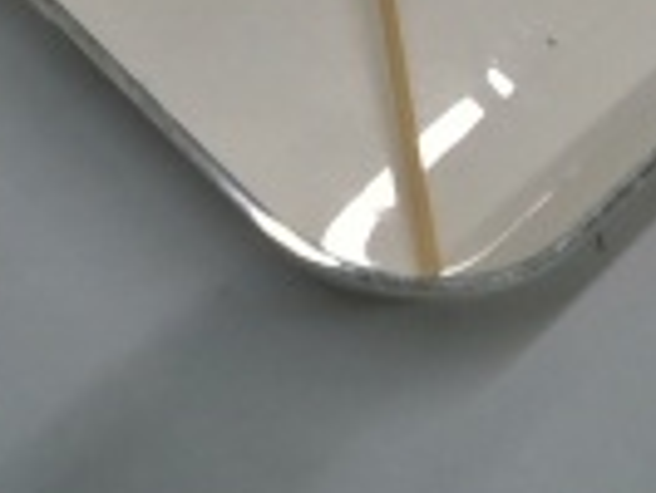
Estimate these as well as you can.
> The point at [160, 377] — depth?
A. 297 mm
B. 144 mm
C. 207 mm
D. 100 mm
B
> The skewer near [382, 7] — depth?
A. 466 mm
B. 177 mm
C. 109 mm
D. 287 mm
B
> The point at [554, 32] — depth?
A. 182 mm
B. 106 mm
A
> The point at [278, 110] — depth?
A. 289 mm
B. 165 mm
B
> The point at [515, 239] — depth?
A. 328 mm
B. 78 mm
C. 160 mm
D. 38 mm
C
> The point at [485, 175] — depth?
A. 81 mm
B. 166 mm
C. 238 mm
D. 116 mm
B
